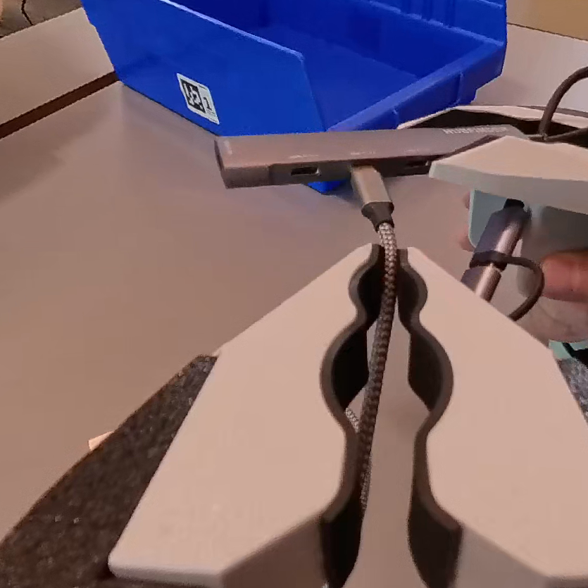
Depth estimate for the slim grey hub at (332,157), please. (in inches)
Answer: 6.6 inches.
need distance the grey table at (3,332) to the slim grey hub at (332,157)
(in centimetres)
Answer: 25.1 centimetres.
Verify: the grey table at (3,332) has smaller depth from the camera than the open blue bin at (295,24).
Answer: Yes.
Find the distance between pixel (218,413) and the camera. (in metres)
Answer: 0.088 metres.
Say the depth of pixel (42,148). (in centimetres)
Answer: 48.5 centimetres.
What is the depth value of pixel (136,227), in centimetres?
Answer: 40.3 centimetres.
